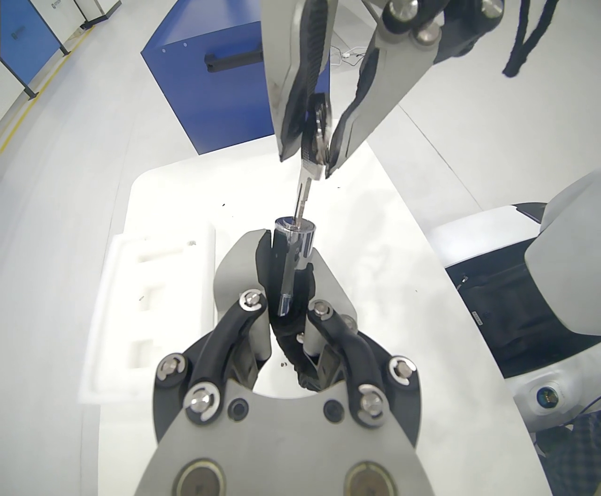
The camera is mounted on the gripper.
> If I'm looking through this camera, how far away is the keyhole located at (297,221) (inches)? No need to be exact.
4 in.
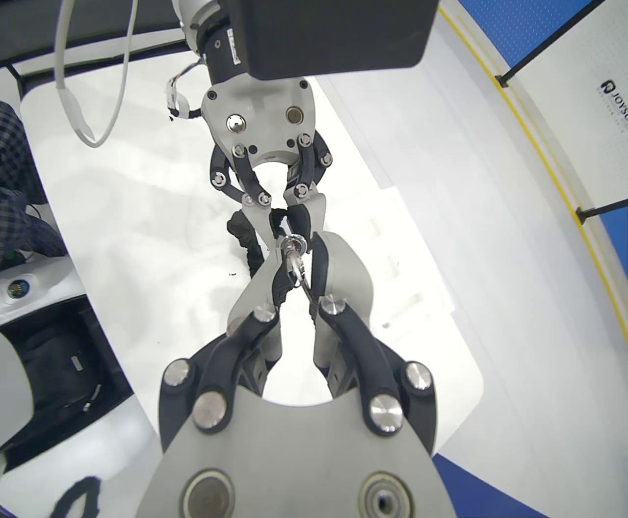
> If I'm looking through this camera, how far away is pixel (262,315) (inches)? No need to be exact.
3 in.
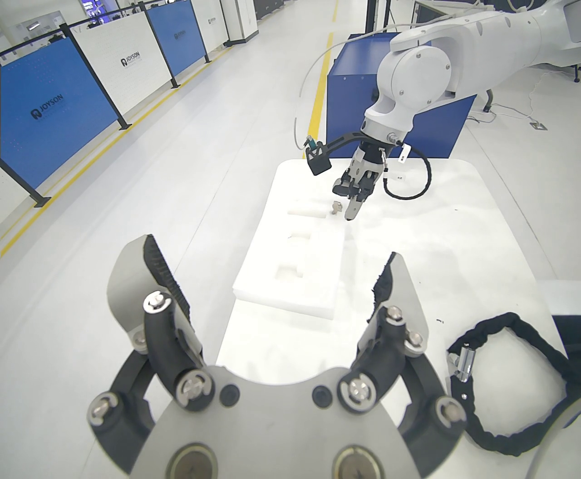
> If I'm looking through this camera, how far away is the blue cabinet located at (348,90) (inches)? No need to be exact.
25 in.
